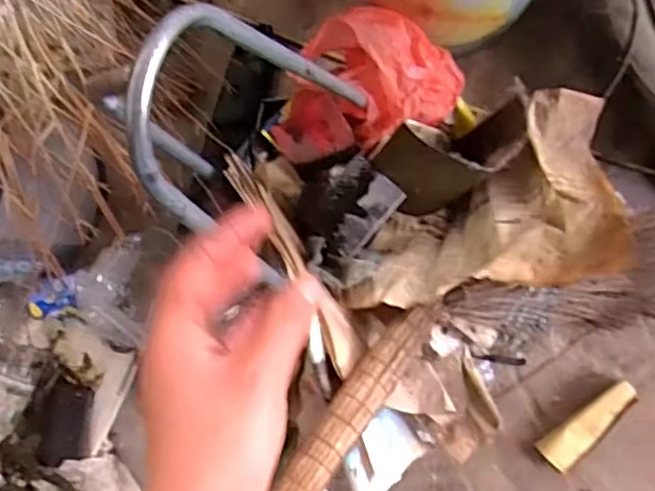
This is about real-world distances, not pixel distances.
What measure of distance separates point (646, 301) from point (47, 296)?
0.784 m

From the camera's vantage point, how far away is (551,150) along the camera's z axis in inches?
26.84

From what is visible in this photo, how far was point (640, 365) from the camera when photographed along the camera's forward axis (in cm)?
81.0

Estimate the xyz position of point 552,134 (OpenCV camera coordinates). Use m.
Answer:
(0.243, -0.120, 0.695)

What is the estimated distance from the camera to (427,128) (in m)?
0.721

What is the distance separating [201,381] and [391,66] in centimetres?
47.0

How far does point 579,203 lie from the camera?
2.084ft

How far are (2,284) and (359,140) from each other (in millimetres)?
560

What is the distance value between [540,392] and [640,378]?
4.80 inches

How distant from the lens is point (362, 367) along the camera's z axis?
0.656m

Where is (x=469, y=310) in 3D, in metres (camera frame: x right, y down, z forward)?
(0.165, 0.075, 0.741)

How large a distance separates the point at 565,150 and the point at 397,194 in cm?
18.8

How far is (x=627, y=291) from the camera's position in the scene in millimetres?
796

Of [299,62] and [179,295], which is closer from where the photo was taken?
[179,295]

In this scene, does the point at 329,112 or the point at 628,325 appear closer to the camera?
the point at 329,112

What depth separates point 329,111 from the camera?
2.334 ft

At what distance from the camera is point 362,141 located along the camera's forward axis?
0.715m

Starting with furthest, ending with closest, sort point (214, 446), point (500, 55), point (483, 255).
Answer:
point (500, 55) → point (483, 255) → point (214, 446)

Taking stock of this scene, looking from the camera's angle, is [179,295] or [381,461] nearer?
[179,295]

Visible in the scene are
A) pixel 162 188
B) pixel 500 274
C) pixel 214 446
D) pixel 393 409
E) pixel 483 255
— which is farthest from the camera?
pixel 393 409

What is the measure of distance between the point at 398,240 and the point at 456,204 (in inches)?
3.19

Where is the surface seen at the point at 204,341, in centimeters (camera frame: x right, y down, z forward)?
(-5.0, 3.9, 26.0)

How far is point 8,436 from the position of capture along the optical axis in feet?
2.953
